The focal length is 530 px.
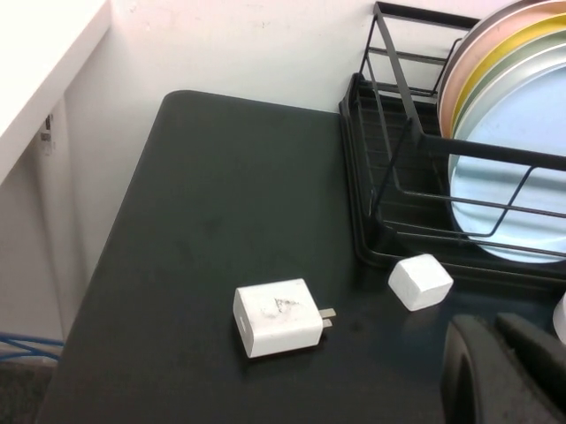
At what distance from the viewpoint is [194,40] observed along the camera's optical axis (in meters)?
0.693

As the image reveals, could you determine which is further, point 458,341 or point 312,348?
point 312,348

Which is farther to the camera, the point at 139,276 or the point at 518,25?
the point at 518,25

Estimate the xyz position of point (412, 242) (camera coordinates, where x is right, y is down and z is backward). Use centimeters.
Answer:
(11.9, 2.1, -47.9)

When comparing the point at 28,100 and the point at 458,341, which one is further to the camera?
the point at 28,100

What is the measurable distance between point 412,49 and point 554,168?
0.345 m

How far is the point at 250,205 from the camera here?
0.517 metres

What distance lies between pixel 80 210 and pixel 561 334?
2.362 ft

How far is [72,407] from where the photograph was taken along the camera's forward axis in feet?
1.066

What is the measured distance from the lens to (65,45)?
55.0 cm

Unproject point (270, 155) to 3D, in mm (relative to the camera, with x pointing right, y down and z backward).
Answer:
(-11, -71, -595)

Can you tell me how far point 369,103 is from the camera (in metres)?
0.709

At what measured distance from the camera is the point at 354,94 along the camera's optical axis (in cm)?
71.0

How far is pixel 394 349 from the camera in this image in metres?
0.406

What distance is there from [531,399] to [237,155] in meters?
0.523

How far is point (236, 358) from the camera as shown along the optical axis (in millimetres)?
373

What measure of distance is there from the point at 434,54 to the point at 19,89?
501mm
